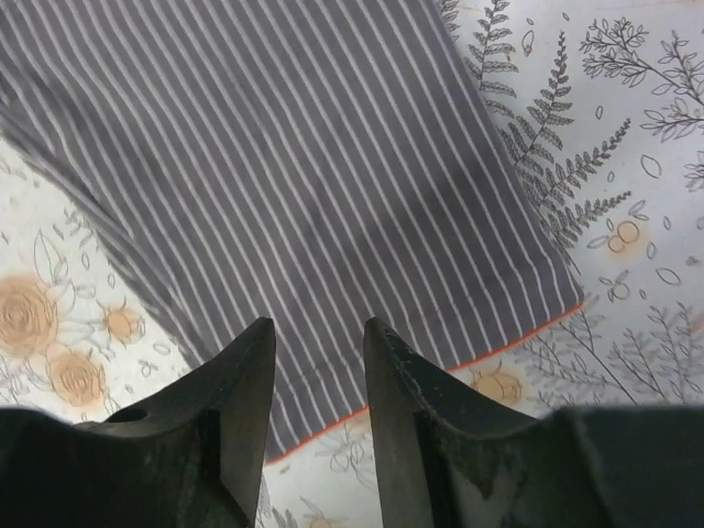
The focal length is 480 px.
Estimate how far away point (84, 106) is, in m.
0.21
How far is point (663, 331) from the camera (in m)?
0.20
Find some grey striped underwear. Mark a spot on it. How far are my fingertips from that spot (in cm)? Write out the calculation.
Where the fingertips would meet: pixel (318, 328), depth ≈ 14.9 cm
Grey striped underwear: pixel (260, 132), depth ≈ 20.5 cm
Ahead = object depth - fingertip depth = 20.5 - 14.9 = 5.6 cm
Right of the fingertips ≈ -2.6 cm
Down from the fingertips ≈ -7.7 cm
Distance = sqrt(ahead^2 + right^2 + down^2) = sqrt(5.6^2 + (-2.6)^2 + (-7.7)^2) = 9.9 cm
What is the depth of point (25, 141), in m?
0.22
